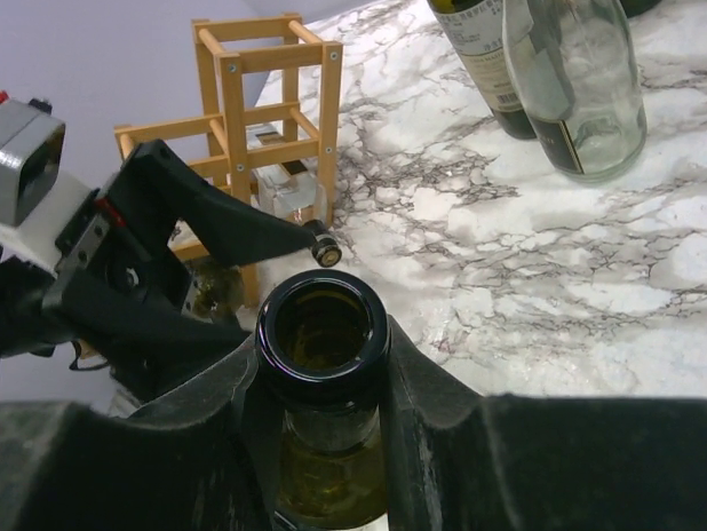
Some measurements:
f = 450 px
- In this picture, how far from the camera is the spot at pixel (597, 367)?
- It's 0.355 metres away.
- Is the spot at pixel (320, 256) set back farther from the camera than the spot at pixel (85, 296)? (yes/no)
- yes
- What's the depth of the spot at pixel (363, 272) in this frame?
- The camera is 0.537 metres from the spot at pixel (363, 272).
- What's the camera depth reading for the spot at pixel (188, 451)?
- Roughly 0.061 metres from the viewpoint.
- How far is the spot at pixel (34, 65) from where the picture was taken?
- The depth is 0.624 metres.
